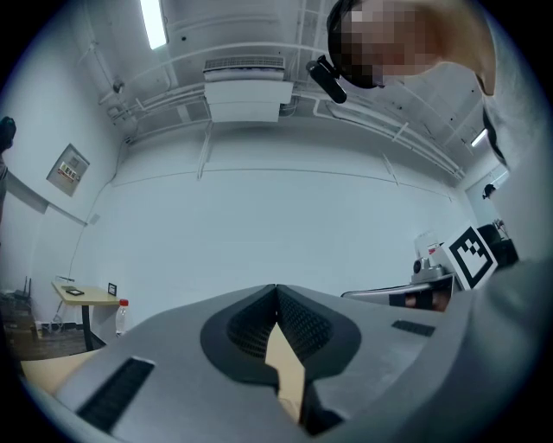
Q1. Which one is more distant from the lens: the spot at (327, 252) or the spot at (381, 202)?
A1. the spot at (381, 202)

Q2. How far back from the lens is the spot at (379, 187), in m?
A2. roughly 1.451 meters

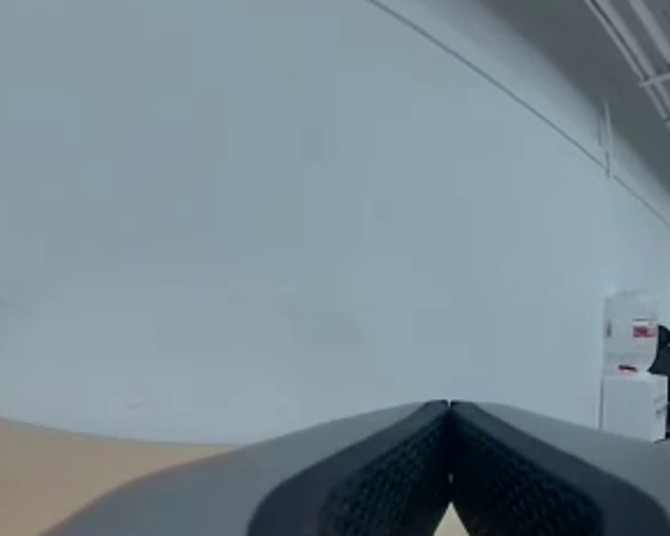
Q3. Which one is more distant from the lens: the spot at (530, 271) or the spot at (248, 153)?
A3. the spot at (530, 271)

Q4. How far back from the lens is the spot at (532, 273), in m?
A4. roughly 1.322 meters

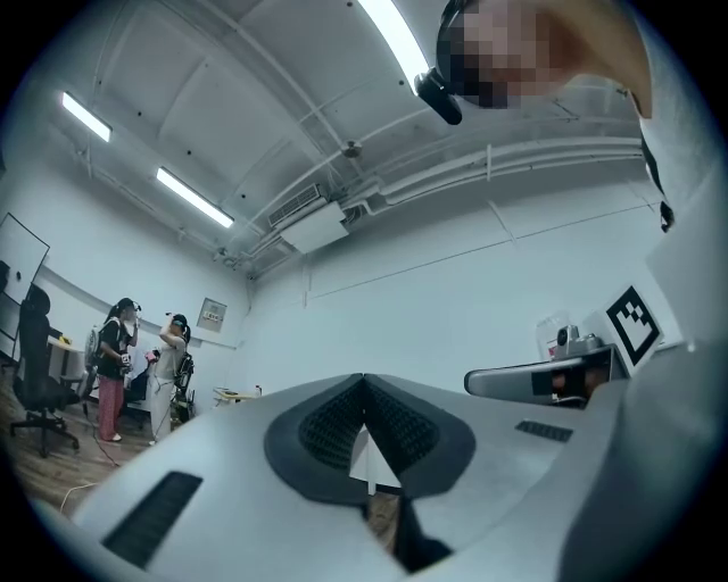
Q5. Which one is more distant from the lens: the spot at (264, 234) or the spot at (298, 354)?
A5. the spot at (264, 234)

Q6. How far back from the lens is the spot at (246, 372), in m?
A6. roughly 2.568 meters

